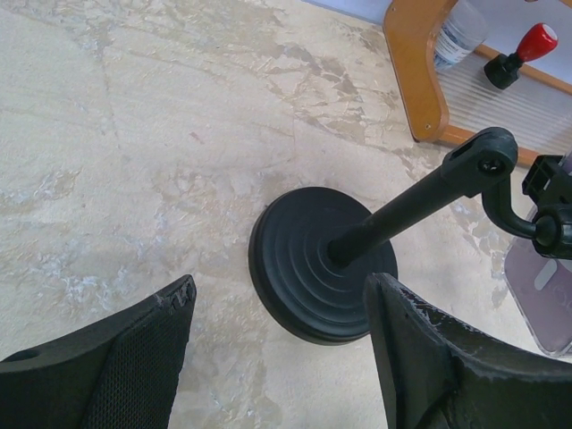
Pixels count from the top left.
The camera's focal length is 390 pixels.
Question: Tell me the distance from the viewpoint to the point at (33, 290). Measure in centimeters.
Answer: 19.6 cm

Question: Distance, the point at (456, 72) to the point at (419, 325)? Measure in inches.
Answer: 17.3 in

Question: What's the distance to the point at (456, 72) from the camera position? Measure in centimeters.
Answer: 44.8 cm

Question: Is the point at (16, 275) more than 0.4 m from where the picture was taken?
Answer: no

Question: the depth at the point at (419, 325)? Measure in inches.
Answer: 3.8 in

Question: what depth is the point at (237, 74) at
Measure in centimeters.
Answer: 31.7 cm

